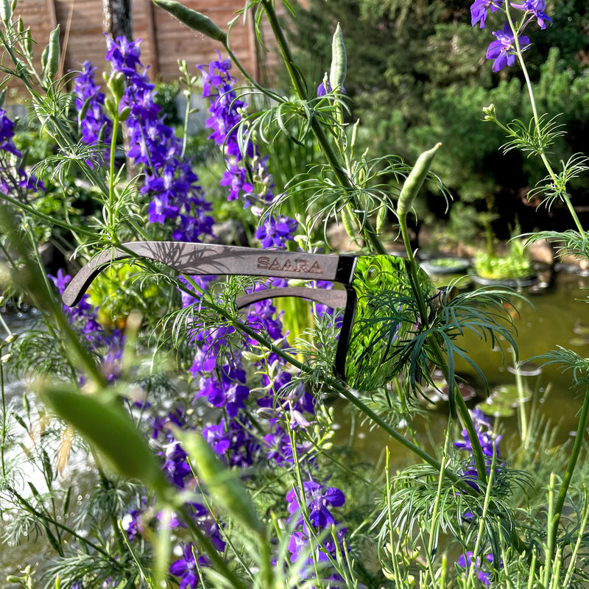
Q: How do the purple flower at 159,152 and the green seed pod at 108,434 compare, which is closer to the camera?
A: the green seed pod
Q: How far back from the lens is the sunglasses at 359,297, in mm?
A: about 333 millimetres
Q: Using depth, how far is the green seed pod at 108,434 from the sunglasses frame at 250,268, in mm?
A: about 140 millimetres
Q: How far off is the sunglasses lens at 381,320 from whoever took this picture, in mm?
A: about 327 millimetres
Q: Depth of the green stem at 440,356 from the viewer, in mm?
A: about 326 millimetres
